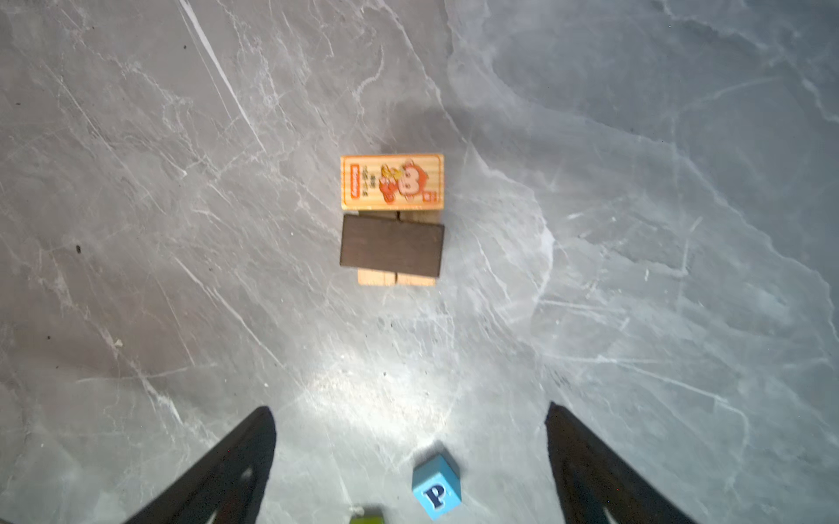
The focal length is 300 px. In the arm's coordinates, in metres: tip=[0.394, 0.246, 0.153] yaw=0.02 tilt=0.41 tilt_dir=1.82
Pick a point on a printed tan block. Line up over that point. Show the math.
Printed tan block: at (391, 182)
Where the gripper would land: (424, 308)
Error right in the picture: about -0.016 m
Error up in the picture: about 0.083 m
Picture right, in the arm's axes = (cos(yaw), sin(yaw)) = (cos(0.02), sin(0.02)) = (1.000, 0.020)
Picture up, in the arm's axes = (-sin(yaw), cos(yaw)) = (-0.020, 1.000)
Move = error right * picture right + error up * picture up = -0.016 * (1.000, 0.020) + 0.083 * (-0.020, 1.000) = (-0.018, 0.083) m
Target = tip + move = (0.394, 0.246) + (-0.018, 0.083) = (0.376, 0.329) m
Length of the move = sqrt((-0.018)^2 + 0.083^2) = 0.085 m
Lined up before the move (within 0.02 m)? 0.085 >= 0.02, so no
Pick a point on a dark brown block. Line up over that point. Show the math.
Dark brown block: at (391, 246)
Where the gripper would land: (424, 308)
Error right in the picture: about -0.017 m
Error up in the picture: about 0.049 m
Picture right, in the arm's axes = (cos(yaw), sin(yaw)) = (cos(0.02), sin(0.02)) = (1.000, 0.020)
Picture up, in the arm's axes = (-sin(yaw), cos(yaw)) = (-0.020, 1.000)
Move = error right * picture right + error up * picture up = -0.017 * (1.000, 0.020) + 0.049 * (-0.020, 1.000) = (-0.018, 0.049) m
Target = tip + move = (0.394, 0.246) + (-0.018, 0.049) = (0.376, 0.295) m
Length of the move = sqrt((-0.018)^2 + 0.049^2) = 0.052 m
Lined up before the move (within 0.02 m)? 0.052 >= 0.02, so no
